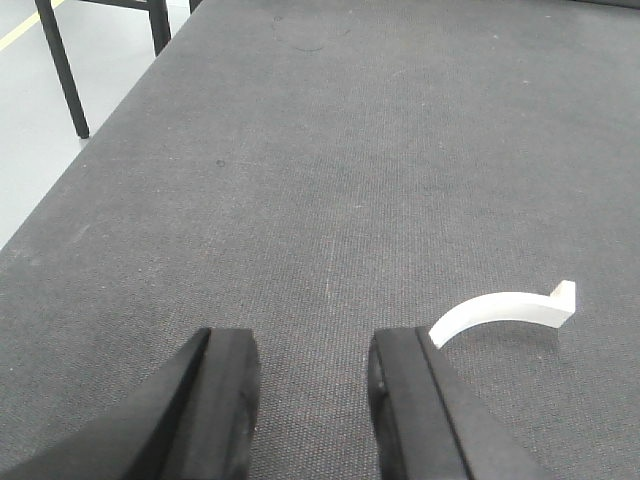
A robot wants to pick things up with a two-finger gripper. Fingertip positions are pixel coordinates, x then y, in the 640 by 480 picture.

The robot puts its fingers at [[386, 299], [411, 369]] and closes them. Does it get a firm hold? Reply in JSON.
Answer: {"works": false, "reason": "misses"}

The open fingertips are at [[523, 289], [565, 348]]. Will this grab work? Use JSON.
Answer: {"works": true}

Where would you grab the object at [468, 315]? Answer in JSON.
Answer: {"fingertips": [[454, 289], [489, 355]]}

